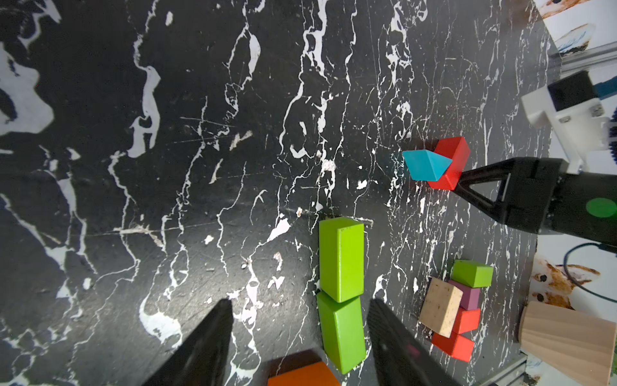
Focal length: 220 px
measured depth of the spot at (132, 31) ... 0.124 m
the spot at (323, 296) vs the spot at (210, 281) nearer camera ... the spot at (210, 281)
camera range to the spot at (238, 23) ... 0.153 m
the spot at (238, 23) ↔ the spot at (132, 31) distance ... 0.065 m
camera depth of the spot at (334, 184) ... 0.205 m
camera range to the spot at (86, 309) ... 0.123 m
